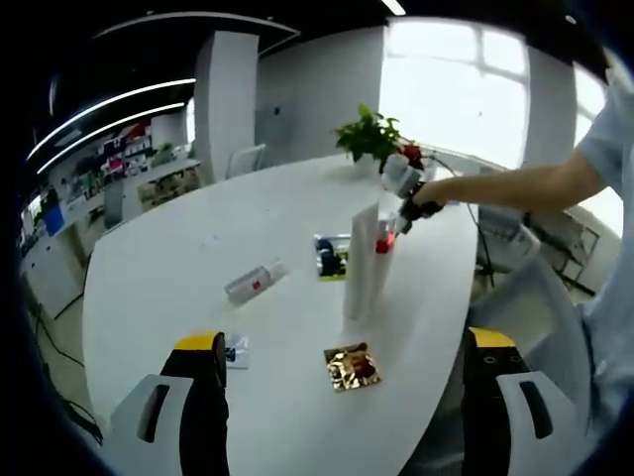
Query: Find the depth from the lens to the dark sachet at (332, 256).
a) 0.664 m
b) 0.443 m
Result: b
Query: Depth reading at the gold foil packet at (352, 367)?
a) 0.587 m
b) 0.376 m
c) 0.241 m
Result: c
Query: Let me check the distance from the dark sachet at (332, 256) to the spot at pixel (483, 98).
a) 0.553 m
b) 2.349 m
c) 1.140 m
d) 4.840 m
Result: b
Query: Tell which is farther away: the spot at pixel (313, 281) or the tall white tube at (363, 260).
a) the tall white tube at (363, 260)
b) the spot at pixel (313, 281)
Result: b
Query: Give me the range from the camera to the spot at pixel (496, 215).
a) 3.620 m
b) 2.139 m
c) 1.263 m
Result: c
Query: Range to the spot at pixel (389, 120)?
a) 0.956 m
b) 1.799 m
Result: a
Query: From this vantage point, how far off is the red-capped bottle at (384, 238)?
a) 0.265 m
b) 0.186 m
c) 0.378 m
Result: a
